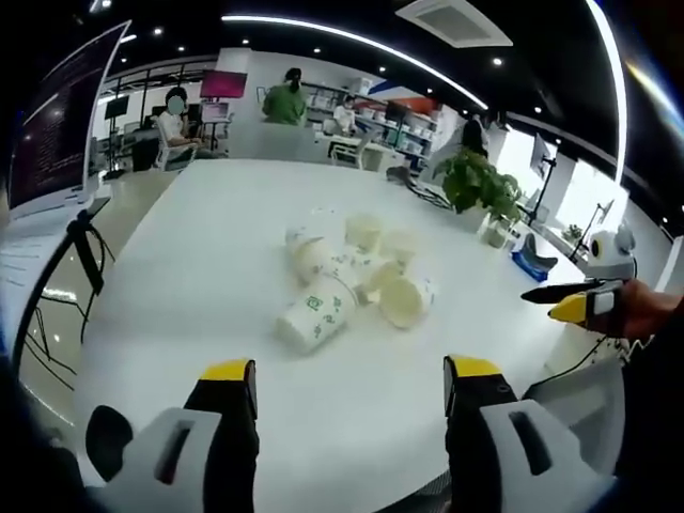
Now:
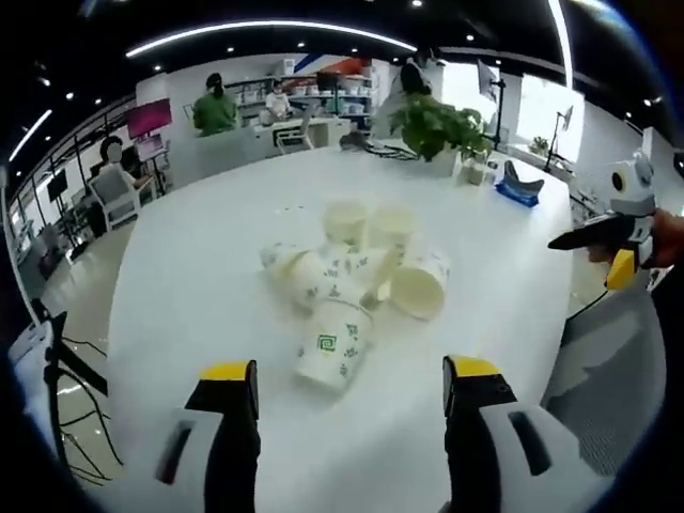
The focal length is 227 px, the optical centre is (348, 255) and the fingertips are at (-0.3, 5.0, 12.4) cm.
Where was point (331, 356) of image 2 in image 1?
[313, 314]
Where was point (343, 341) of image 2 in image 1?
[326, 307]
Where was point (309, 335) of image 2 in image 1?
[302, 294]
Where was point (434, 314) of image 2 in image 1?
[410, 328]
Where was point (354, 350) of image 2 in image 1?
[332, 318]
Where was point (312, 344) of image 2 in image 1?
[301, 302]
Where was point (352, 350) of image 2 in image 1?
[331, 317]
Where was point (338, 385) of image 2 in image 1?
[309, 342]
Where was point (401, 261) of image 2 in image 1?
[398, 278]
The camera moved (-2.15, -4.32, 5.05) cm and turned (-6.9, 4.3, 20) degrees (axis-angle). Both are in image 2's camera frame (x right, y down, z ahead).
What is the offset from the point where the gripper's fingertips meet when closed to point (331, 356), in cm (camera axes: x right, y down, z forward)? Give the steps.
Match in image 1: (313, 314)
Lens distortion: too large to triangulate
Depth by eye: about 18.9 cm
Right of the camera: about -1.5 cm
Down from the camera: about 9.0 cm
Offset = (right, down, depth) - fingertips = (-1.5, 9.0, 18.9) - (-0.3, 5.0, 12.4) = (-1.2, 4.0, 6.5) cm
Is that point where the fingertips would close? no
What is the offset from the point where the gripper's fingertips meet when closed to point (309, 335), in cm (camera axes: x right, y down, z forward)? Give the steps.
Match in image 1: (302, 294)
Lens distortion: small
Without the rotation = (302, 294) rotated by (6.9, -4.3, -20) degrees = (297, 283)
Parallax in y = 283 - 335 = -52 px
Pixels from centre = 283 - 255 = 28 px
Depth = (focal length * move down - pixels from centre * move ahead) / parallax = (227 * (-4.32) - 28 * 5.05) / (-52) = (-980.64 - 141.4) / (-52) = -1122.04 / (-52) = 21.6 cm
Right of the camera: about -3.9 cm
Down from the camera: about 7.9 cm
Offset = (right, down, depth) - fingertips = (-3.9, 7.9, 21.6) - (-0.3, 5.0, 12.4) = (-3.6, 2.9, 9.2) cm
Is that point where the fingertips would close? no
